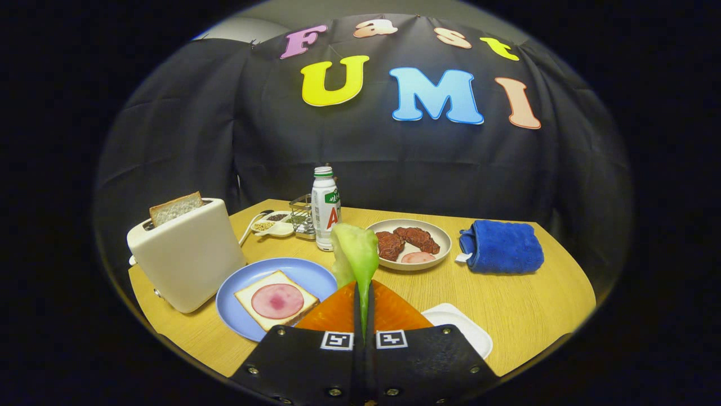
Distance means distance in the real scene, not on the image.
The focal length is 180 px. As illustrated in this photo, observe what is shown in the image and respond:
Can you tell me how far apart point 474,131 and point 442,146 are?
0.498 ft

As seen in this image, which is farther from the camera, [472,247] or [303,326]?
[472,247]

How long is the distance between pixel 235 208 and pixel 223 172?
0.851ft

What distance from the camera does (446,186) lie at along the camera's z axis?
0.619 metres

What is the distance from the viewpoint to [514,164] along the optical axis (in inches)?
19.59

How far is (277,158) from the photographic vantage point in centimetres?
72.3

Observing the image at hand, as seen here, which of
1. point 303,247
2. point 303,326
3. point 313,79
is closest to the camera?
point 303,326

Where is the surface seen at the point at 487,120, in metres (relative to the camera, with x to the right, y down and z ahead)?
(0.452, -0.362, 0.482)

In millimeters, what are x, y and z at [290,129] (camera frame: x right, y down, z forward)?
(-322, -376, 668)

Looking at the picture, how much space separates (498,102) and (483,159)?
0.296 m

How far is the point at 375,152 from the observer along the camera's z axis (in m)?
0.647

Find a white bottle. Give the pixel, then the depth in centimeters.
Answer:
[324,208], 37.4 centimeters

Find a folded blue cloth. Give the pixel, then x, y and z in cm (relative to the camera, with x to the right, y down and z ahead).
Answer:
[501, 246], at (27.0, 9.2, 27.6)

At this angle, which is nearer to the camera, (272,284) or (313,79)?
(272,284)

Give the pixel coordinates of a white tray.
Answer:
(468, 329)

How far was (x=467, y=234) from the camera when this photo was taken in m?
0.395

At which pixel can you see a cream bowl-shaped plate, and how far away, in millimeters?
(445, 239), 391 millimeters

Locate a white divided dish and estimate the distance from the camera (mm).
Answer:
[273, 222], 513 mm

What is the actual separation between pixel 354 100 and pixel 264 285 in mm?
728

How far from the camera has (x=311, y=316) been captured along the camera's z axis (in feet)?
0.273

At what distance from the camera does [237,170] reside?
79.5 centimetres

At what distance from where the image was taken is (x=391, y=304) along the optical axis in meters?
0.100

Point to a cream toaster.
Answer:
[189, 257]
